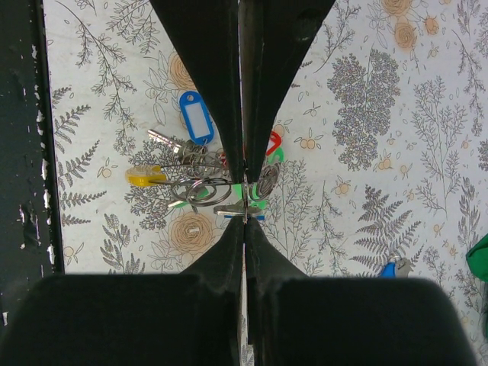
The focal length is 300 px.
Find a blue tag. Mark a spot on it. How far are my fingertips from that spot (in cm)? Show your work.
Where the fingertips would meet: at (245, 223), depth ≈ 14.9 cm
Blue tag: at (194, 108), depth ≈ 26.4 cm
Forward = object depth - fingertip depth = 26.4 - 14.9 = 11.5 cm
Right of the fingertips ≈ -4.6 cm
Down from the fingertips ≈ -8.7 cm
Straight-line distance = sqrt(forward^2 + right^2 + down^2) = sqrt(11.5^2 + (-4.6)^2 + (-8.7)^2) = 15.1 cm
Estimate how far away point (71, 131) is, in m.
0.242
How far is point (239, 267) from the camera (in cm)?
8.6
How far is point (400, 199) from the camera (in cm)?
33.7
